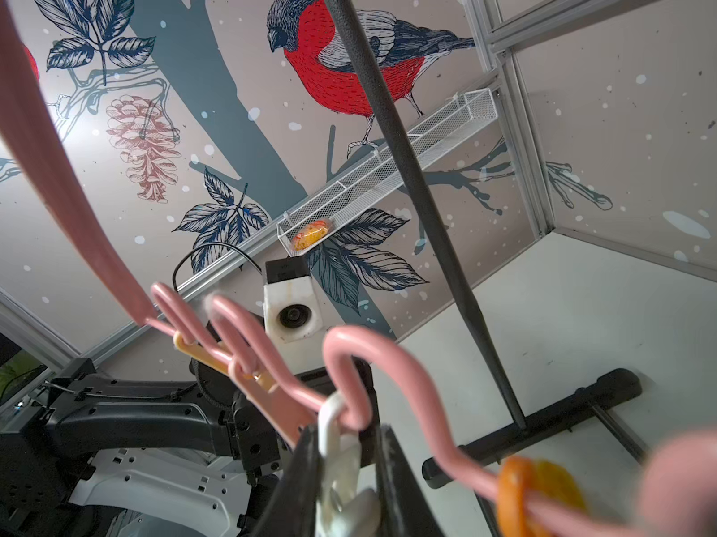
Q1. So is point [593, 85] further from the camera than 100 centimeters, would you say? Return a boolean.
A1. false

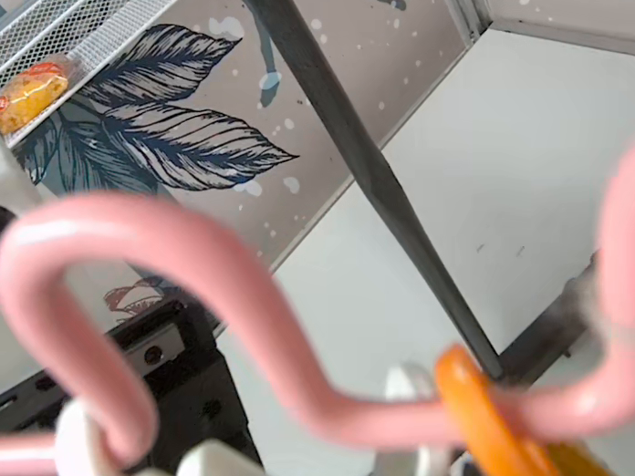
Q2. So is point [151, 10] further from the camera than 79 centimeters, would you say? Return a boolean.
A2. false

